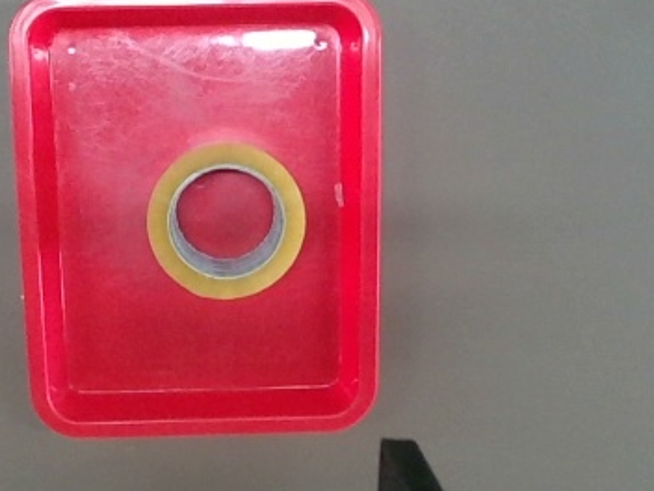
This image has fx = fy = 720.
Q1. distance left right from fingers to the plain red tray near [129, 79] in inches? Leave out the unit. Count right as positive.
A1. -2.2

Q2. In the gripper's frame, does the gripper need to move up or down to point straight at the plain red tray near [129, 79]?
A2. up

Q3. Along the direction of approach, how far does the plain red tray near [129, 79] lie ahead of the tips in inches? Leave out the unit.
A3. 15.6

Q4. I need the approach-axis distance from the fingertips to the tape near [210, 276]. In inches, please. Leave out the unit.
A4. 13.7

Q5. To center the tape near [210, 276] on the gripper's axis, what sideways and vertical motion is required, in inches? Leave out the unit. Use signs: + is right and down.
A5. (0.2, 1.5)

